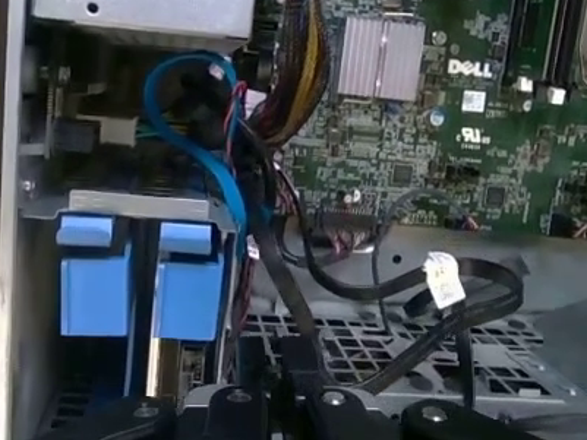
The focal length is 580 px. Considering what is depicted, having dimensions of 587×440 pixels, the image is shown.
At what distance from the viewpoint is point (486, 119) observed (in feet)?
1.11

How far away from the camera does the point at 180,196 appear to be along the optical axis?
185mm

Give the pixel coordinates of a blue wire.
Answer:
(221, 176)

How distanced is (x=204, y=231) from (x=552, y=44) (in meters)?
0.24

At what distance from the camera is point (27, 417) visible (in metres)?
0.22

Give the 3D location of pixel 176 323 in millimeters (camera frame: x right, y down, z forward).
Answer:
(-39, 34, 190)

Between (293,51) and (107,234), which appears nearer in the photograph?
(107,234)

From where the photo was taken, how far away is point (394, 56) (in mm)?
311

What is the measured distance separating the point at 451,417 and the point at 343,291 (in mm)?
239

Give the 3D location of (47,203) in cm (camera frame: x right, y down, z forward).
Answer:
(-7.8, -0.5, 17.7)

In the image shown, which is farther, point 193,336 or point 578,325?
point 578,325

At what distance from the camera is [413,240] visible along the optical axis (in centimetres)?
36.1

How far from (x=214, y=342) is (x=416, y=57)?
19.5cm

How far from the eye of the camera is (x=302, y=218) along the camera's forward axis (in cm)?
33.0

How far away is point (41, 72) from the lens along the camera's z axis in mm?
178

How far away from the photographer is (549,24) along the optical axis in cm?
29.9

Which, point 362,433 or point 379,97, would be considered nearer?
point 362,433

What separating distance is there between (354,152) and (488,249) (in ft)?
0.35
